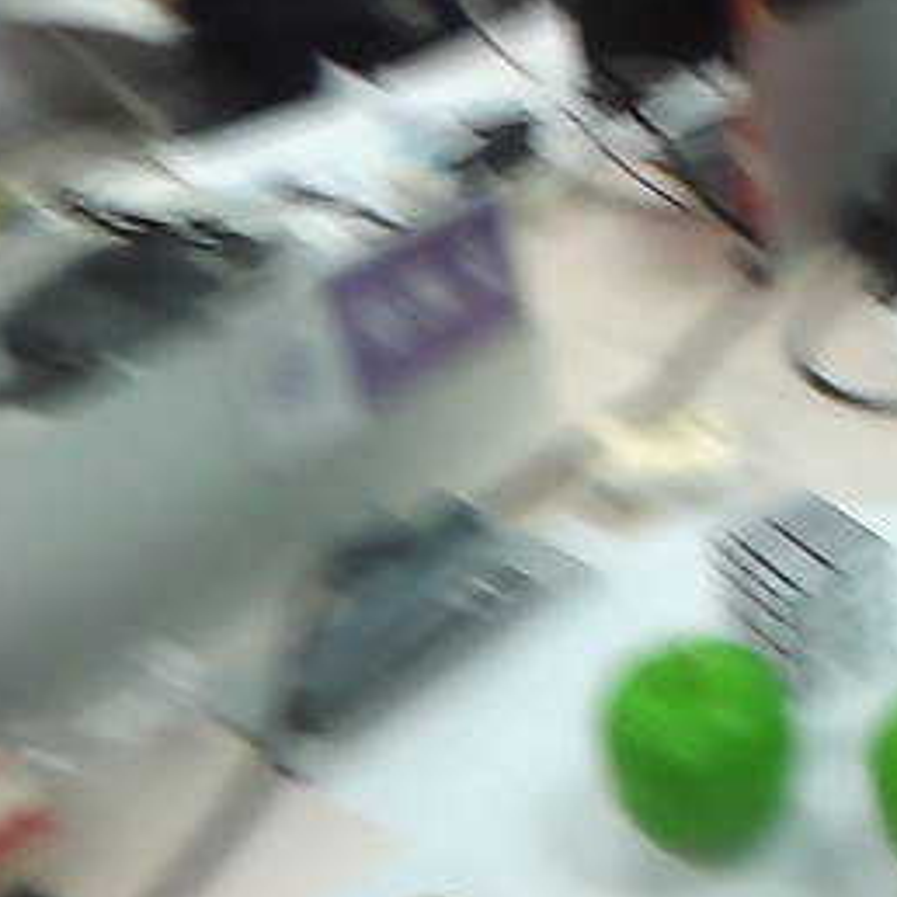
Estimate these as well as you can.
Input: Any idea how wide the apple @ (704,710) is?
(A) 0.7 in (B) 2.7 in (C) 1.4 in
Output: (B)
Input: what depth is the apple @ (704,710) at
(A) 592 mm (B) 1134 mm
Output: (A)
